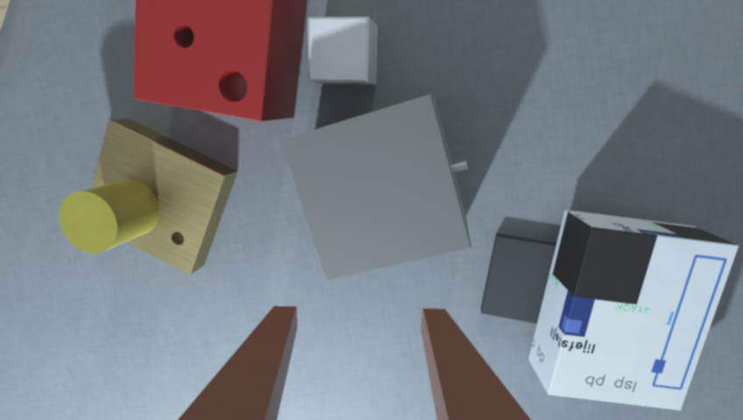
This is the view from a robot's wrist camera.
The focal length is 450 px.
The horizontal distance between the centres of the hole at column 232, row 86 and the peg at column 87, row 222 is 11.9 cm.
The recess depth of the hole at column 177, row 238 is 0.6 cm.
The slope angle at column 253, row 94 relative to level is 0 degrees.
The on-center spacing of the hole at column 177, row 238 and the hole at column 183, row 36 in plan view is 12.6 cm.
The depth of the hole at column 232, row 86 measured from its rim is 0.9 cm.
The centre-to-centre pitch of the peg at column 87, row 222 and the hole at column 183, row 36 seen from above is 12.0 cm.
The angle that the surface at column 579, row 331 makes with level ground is 8 degrees.
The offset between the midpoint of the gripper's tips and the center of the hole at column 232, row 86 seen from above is 10.9 cm.
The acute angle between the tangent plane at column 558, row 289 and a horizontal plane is 82 degrees.
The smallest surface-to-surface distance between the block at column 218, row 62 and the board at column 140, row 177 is 3.0 cm.
